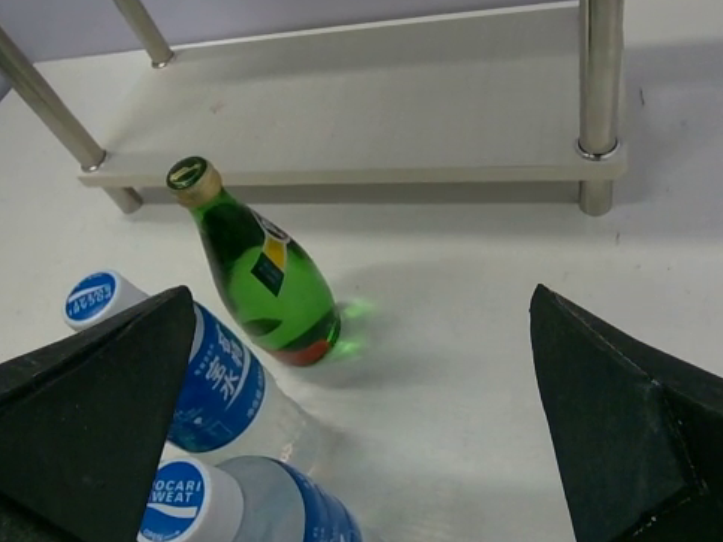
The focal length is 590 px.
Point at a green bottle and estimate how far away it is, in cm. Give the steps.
Pixel: (269, 282)
Endpoints: (216, 285), (286, 233)
Size in pixels = sqrt((286 - 216)^2 + (285 - 233)^2) = 87 px
Real size: about 5.4 cm
Depth = focal length * real size / size in pixels = 590 * 5.4 / 87 = 36.6 cm
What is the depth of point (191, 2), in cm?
75.3
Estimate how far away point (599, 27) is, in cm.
33.5
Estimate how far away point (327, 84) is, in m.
0.548
